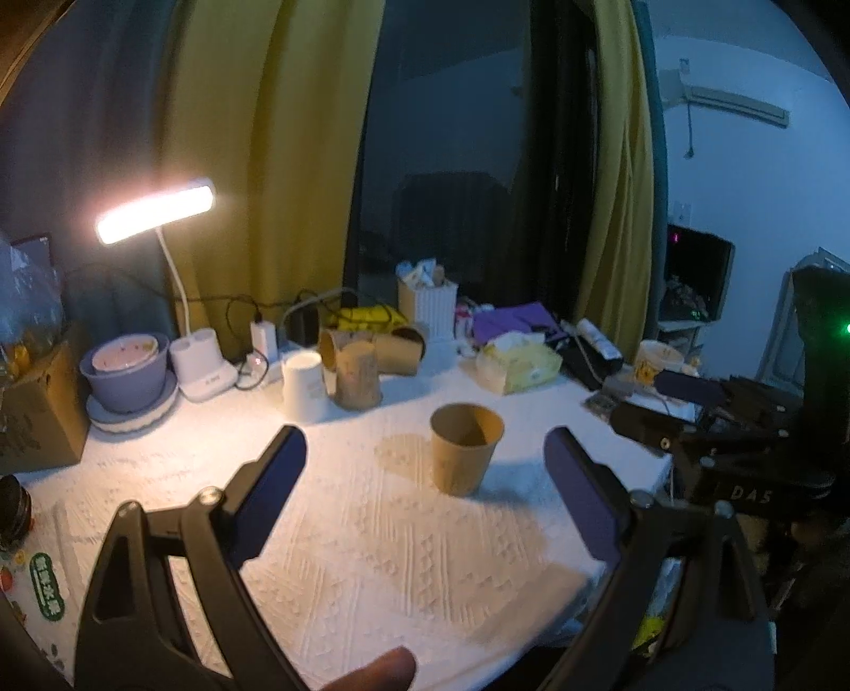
If the robot turns its camera a little to the left, does the desk lamp move toward the middle of the view?
yes
If I add a logo on one half, which half makes it overlap the desk lamp, right or left?
left
